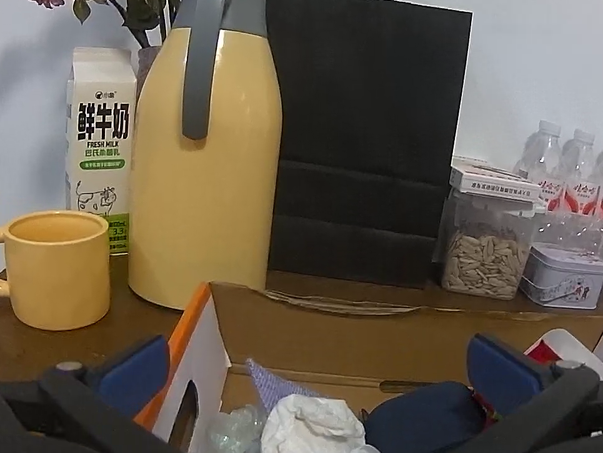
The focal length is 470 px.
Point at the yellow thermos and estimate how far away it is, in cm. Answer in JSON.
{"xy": [210, 142], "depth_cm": 37.3}
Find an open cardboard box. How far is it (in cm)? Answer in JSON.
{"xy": [322, 343], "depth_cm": 32.8}
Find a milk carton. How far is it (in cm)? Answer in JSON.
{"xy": [100, 149], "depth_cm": 46.7}
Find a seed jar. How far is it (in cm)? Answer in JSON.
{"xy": [485, 249], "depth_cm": 53.0}
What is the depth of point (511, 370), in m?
0.114
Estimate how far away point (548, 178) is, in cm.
59.2
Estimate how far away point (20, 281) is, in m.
0.323
